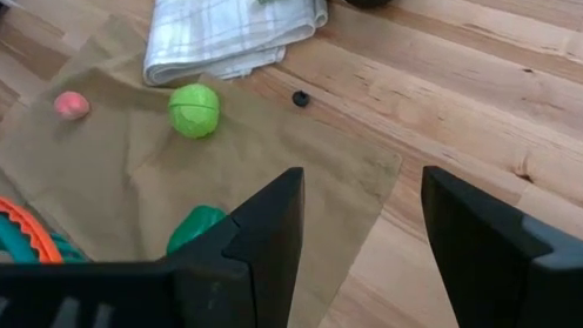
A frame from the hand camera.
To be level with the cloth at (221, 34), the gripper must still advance twelve inches.
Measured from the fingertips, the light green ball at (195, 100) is eleven inches away.
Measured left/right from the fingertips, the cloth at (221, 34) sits five inches left.
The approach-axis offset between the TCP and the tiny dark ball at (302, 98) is ten inches.
